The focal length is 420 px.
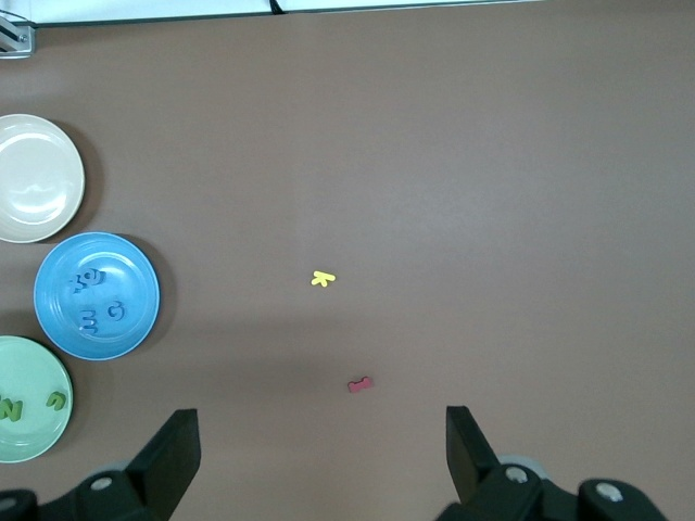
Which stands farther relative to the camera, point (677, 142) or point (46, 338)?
point (46, 338)

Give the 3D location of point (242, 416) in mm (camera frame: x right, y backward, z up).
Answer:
(-169, -661, -243)

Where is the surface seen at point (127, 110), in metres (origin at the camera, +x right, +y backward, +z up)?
(-0.351, -0.658, 0.240)

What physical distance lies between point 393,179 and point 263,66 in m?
0.268

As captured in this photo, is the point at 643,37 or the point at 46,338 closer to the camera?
the point at 643,37

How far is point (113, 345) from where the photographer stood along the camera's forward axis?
0.649 meters

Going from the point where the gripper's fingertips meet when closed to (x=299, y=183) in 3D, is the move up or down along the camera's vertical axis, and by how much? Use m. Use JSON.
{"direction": "up", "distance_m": 0.181}

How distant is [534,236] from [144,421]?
2.224ft

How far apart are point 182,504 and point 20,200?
0.551 m

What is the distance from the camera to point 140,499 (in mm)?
107

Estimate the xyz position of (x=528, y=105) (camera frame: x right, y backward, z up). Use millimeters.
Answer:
(270, -633, 237)

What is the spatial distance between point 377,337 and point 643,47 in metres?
0.592

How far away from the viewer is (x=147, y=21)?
2.142 feet

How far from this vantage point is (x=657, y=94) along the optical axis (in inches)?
24.57

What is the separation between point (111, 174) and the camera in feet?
2.169

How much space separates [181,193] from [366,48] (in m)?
0.364

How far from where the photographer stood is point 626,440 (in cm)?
63.7

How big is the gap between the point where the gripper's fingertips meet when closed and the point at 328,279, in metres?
0.485

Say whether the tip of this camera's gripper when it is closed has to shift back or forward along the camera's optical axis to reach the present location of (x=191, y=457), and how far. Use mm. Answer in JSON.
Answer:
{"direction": "back", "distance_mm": 21}

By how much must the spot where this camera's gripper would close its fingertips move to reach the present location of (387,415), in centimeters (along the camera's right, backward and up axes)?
(6.9, -48.8, -17.8)

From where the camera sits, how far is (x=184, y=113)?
654 mm

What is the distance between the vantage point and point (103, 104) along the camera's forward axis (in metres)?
0.659

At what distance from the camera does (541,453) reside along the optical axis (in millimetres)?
643

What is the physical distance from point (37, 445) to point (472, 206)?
77.5cm
